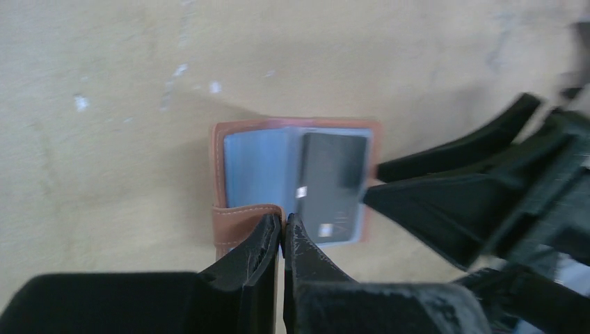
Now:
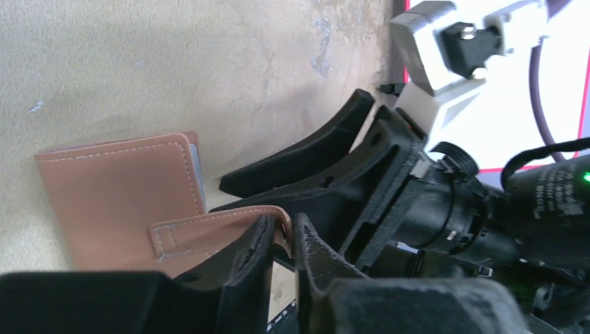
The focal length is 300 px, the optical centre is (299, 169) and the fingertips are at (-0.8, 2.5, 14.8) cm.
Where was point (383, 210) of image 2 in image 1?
[546, 202]
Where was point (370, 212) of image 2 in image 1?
[529, 202]
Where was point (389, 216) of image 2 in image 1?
[553, 211]
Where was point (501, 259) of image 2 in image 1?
out of view
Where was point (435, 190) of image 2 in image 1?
out of view
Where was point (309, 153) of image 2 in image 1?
[467, 149]
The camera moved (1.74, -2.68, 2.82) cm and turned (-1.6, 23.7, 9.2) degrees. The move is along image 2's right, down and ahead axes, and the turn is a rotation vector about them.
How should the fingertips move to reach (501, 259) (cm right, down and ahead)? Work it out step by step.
Match in image 1: out of view, so can't triangulate
Depth ≈ 19.0 cm
Right of the camera ≈ 13.0 cm
Down from the camera ≈ 5.8 cm
Offset = (right, down, depth) - fingertips = (13.0, 5.8, 19.0) - (-0.8, 2.5, 14.8) = (13.8, 3.3, 4.2) cm
Between the fingers? no
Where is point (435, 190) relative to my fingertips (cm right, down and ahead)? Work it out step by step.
Match in image 1: out of view, so can't triangulate
Depth ≈ 17.4 cm
Right of the camera = (x - centre x) * depth / focal length = (435 - 299) * 17.4 / 300 = 7.9 cm
Down from the camera = (y - centre y) * depth / focal length = (190 - 169) * 17.4 / 300 = 1.2 cm
Offset = (right, down, depth) - fingertips = (7.9, 1.2, 17.4) - (-0.8, 2.5, 14.8) = (8.7, -1.3, 2.6) cm
Between the fingers? no
